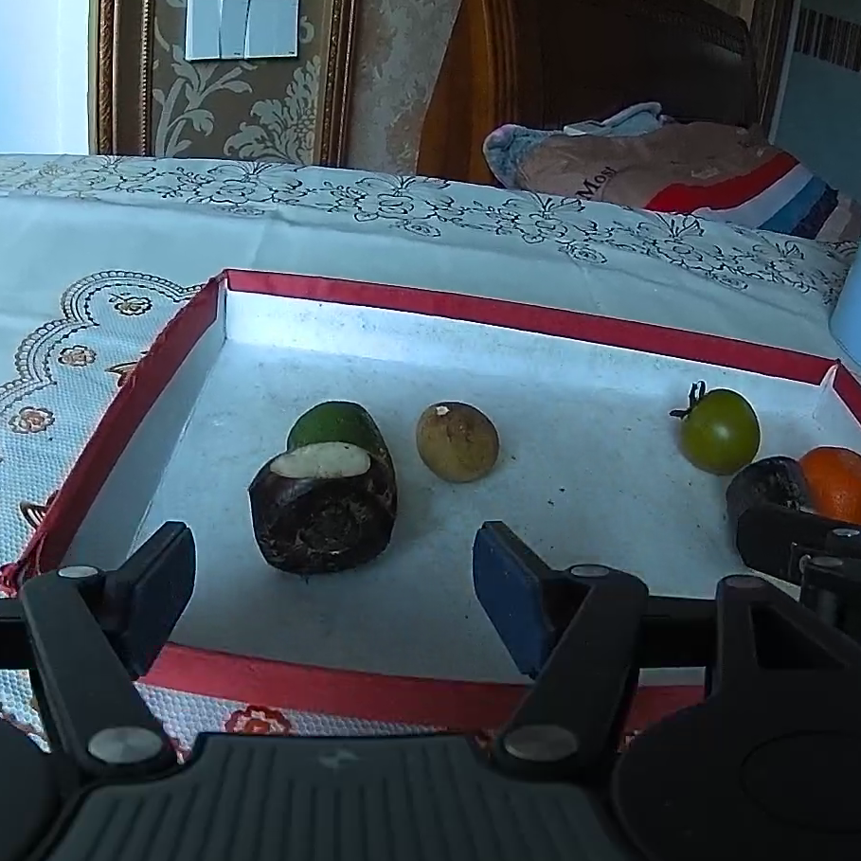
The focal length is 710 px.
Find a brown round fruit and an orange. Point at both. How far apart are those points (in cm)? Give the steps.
Brown round fruit: at (456, 439), depth ≈ 24.2 cm
Orange: at (845, 486), depth ≈ 21.9 cm
Difference in the image plane ≈ 15.6 cm
Depth difference = 24.2 - 21.9 = 2.3 cm
Total distance = sqrt(difference in the image plane^2 + depth difference^2) = sqrt(15.6^2 + 2.3^2) = 15.8 cm
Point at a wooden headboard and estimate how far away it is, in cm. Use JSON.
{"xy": [566, 32], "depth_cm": 123.3}
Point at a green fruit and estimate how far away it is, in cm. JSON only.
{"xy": [719, 425], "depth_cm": 25.4}
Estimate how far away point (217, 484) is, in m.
0.239
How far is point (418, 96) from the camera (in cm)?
119.0
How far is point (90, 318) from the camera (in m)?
0.332
